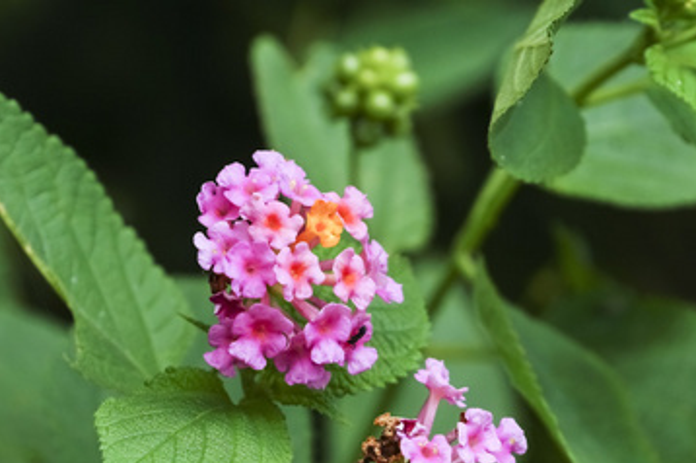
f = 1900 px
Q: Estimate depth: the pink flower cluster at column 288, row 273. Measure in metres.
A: 0.215 m
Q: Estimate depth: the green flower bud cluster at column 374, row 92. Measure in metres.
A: 0.310 m
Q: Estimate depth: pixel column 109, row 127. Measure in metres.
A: 0.413 m
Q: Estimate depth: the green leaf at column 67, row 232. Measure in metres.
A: 0.241 m
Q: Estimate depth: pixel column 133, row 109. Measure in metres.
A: 0.413 m
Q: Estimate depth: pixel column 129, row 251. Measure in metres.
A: 0.247 m
